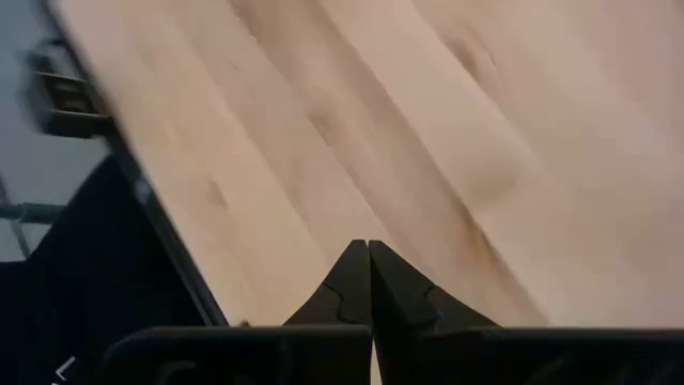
nearer item, pixel [406, 54] vs pixel [309, 319] - pixel [309, 319]
pixel [120, 18] depth value - 11.9 in
pixel [324, 241] observed depth - 9.3 in
pixel [361, 294] depth value - 2.8 in
depth to pixel [355, 212] - 8.9 in
